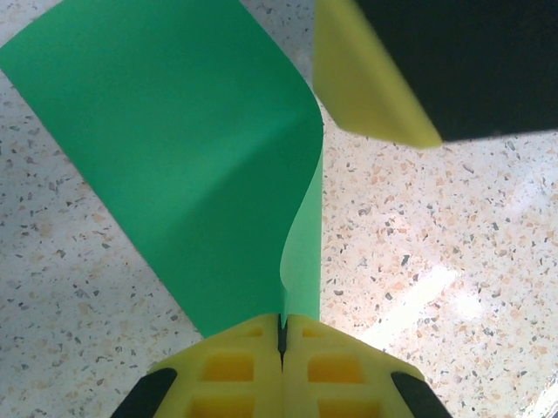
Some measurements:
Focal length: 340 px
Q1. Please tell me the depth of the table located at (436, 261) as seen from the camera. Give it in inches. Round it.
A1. 6 inches.

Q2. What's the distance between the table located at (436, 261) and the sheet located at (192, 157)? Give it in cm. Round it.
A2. 12 centimetres.

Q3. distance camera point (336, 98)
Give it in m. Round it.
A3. 0.08 metres.

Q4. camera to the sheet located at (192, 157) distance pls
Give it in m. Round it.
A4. 0.14 metres.

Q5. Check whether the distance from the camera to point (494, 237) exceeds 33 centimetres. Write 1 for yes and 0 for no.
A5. 0

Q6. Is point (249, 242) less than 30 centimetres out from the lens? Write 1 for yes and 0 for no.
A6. 1

